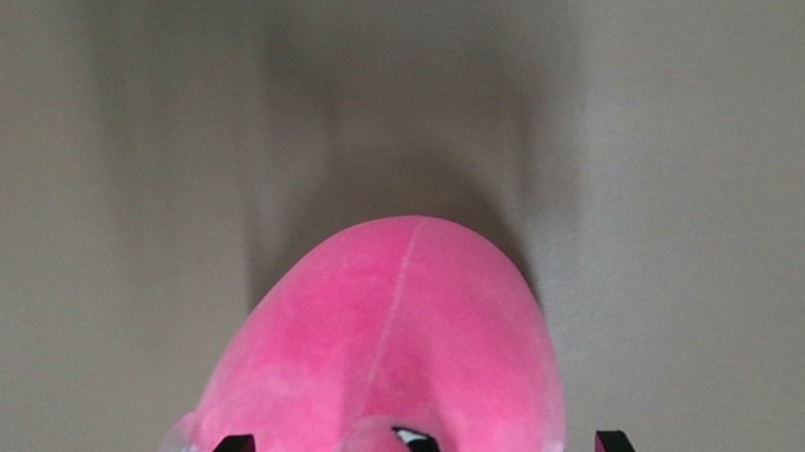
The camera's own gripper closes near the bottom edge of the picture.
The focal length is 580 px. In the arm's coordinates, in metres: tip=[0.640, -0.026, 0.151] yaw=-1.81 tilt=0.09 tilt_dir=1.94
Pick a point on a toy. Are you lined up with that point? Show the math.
Toy: pixel (403, 350)
Going straight down, the gripper lands at: (435, 406)
Gap right in the image: about -0.012 m
Gap up in the image: about 0.015 m
Image right, in the arm's axes = (cos(yaw), sin(yaw)) = (cos(-1.81), sin(-1.81)) = (-0.237, -0.972)
Image up, in the arm's axes = (-sin(yaw), cos(yaw)) = (0.972, -0.237)
Move = gap right * image right + gap up * image up = -0.012 * (-0.237, -0.972) + 0.015 * (0.972, -0.237) = (0.017, 0.008) m
New position = tip + move = (0.640, -0.026) + (0.017, 0.008) = (0.657, -0.018) m
Distance to move = sqrt(0.017^2 + 0.008^2) = 0.019 m
Lined up (within 0.02 m)? 0.019 < 0.02, so yes
